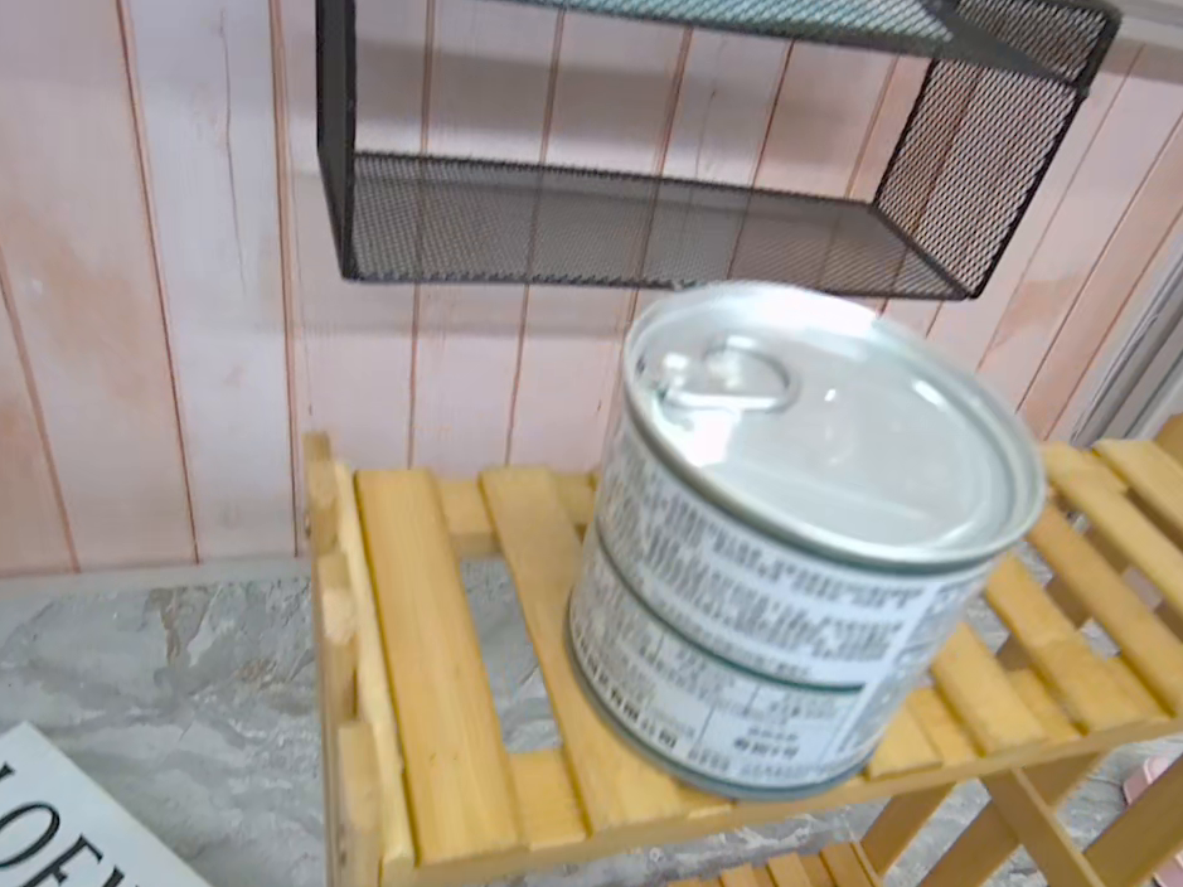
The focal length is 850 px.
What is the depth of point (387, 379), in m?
0.530
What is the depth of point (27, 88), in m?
0.390
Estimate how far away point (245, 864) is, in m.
0.417
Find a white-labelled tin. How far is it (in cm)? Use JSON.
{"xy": [820, 480], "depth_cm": 13.0}
